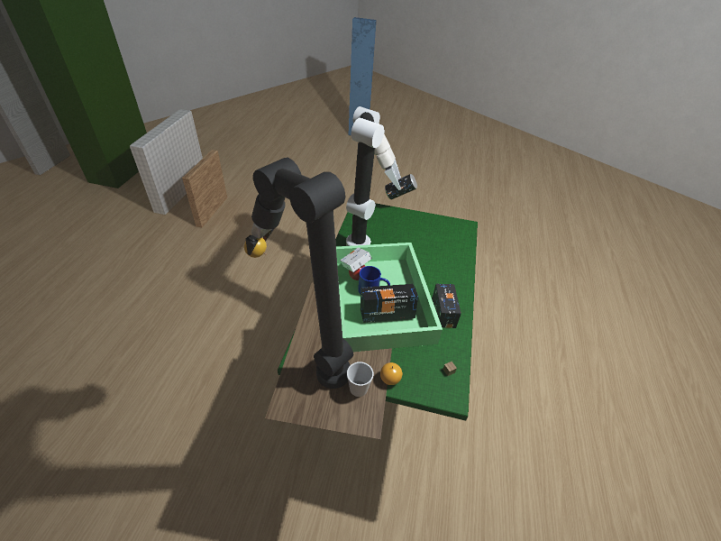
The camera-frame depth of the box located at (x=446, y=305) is 129 centimeters.
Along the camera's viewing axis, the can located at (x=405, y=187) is 166 centimeters out.
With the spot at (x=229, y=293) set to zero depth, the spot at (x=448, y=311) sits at -90 centimeters.
